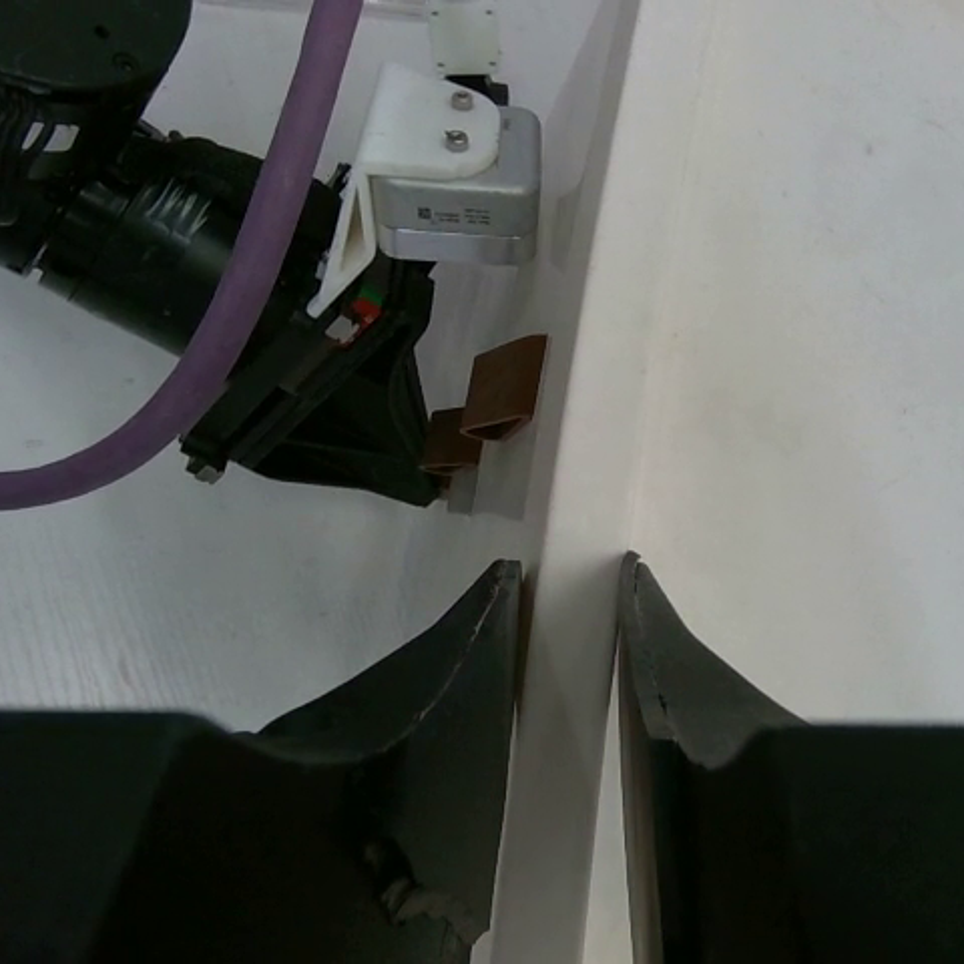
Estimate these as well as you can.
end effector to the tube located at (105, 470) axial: 1.8 inches
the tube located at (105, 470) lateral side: left
